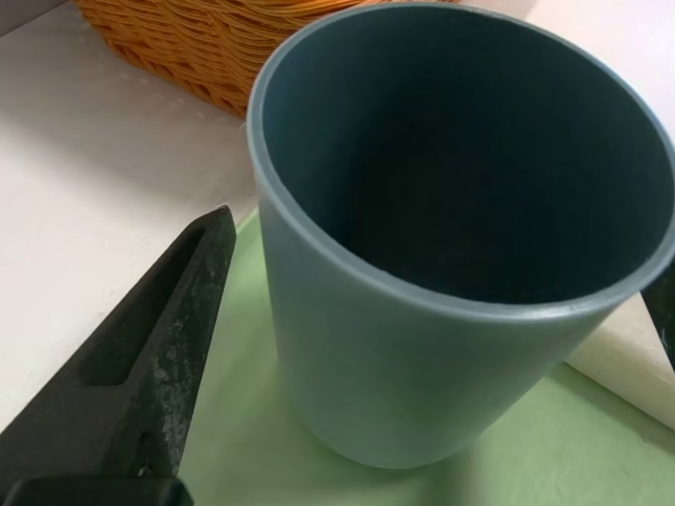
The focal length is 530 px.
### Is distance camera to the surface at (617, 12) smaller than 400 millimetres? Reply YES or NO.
YES

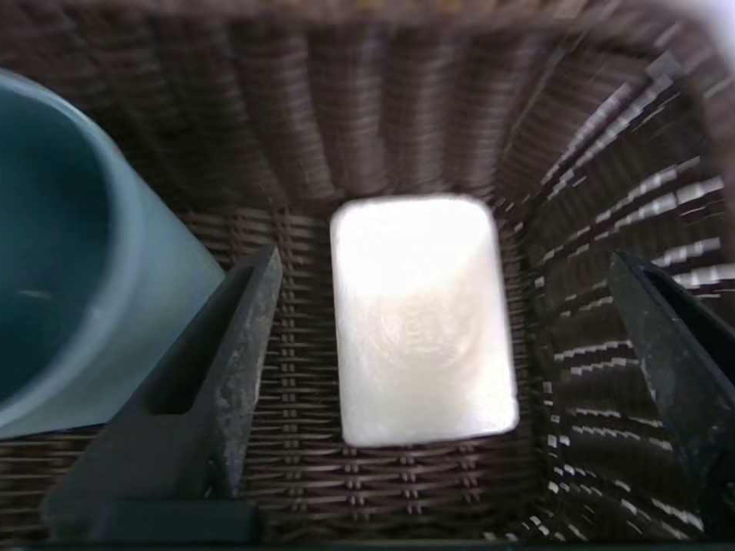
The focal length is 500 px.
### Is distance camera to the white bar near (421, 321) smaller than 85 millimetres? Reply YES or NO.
NO

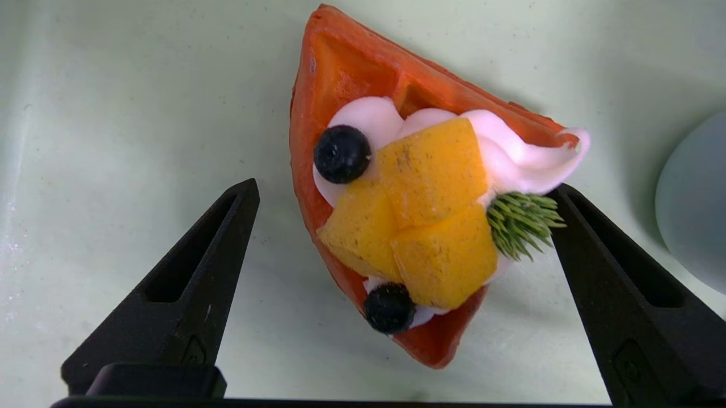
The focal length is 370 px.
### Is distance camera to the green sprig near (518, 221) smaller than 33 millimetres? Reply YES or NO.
NO

